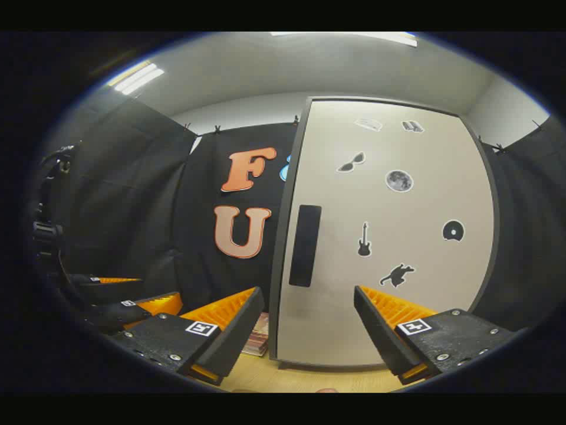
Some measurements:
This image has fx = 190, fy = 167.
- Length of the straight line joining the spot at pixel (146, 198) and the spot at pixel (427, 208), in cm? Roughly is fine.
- 95 cm
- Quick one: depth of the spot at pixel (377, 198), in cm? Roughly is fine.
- 27 cm
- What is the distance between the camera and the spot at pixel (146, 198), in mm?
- 674 mm
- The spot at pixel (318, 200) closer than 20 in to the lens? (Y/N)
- Y
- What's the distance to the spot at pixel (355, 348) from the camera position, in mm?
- 218 mm
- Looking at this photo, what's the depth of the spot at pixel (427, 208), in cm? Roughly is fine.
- 24 cm
